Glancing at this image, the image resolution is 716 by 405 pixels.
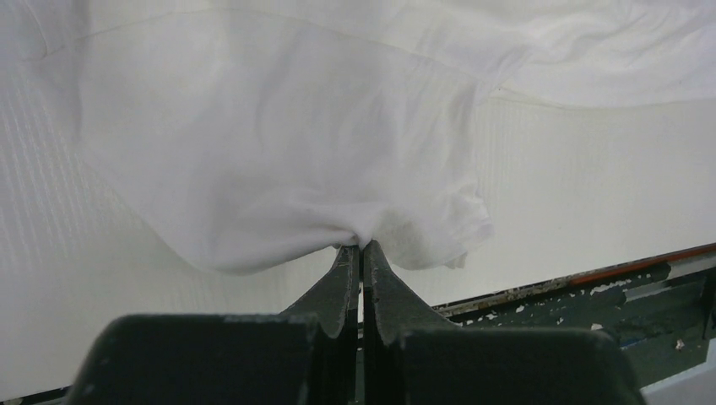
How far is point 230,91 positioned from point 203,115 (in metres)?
0.016

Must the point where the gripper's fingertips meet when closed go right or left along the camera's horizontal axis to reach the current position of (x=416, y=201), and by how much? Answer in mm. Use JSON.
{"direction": "right", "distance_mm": 30}

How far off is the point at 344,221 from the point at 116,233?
0.335 feet

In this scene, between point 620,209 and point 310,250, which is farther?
point 620,209

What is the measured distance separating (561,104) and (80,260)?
0.874ft

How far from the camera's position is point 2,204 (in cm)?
14.4

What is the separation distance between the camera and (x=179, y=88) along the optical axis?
6.05 inches

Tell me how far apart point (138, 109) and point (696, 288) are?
437mm

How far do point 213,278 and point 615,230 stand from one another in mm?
276

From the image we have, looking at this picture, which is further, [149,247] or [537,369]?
[149,247]

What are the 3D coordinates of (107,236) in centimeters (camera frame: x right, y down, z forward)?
(-11.4, 1.4, 15.9)

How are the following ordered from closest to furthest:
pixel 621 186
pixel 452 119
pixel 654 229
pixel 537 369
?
pixel 537 369 → pixel 452 119 → pixel 621 186 → pixel 654 229

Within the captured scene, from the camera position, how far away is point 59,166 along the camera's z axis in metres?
0.147

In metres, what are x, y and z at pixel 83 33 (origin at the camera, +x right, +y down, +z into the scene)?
(-0.108, -0.066, 0.138)

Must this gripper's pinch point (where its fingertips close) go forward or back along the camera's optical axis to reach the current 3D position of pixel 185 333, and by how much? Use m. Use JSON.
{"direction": "back", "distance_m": 0.117}

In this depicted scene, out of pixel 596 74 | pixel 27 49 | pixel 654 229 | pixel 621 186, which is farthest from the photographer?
pixel 654 229

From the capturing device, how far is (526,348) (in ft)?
0.103

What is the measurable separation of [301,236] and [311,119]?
56mm

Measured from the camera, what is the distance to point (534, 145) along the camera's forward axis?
8.75 inches

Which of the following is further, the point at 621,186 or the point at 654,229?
the point at 654,229

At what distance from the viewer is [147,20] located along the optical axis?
144 mm

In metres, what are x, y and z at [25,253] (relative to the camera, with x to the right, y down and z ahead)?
(-0.142, 0.020, 0.151)

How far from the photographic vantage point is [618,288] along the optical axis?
0.285 metres

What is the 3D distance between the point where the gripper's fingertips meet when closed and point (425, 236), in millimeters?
67

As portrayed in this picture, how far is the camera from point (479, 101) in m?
0.202

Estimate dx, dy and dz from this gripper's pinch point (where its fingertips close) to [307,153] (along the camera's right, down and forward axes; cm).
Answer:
(-2.6, -4.3, 2.8)

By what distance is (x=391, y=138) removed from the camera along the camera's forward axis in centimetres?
18.8
